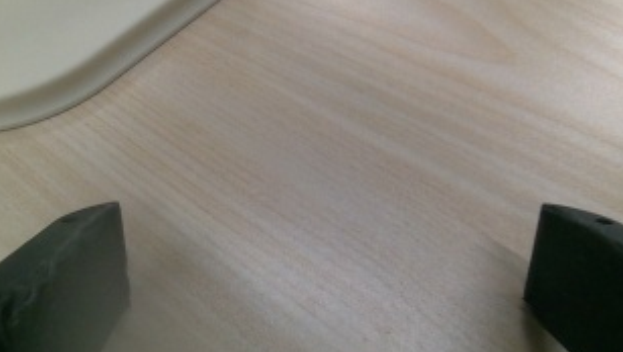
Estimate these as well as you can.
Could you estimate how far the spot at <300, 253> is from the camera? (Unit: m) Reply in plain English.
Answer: In camera coordinates, the spot at <300, 253> has a depth of 0.10 meters.
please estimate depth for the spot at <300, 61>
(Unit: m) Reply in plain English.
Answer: The spot at <300, 61> has a depth from the camera of 0.14 meters.
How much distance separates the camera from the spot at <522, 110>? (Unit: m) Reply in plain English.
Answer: The z-distance from the camera to the spot at <522, 110> is 0.13 meters.
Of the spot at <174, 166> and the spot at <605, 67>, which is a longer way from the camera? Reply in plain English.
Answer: Between the spot at <174, 166> and the spot at <605, 67>, the greater distance from the camera belongs to the spot at <605, 67>.
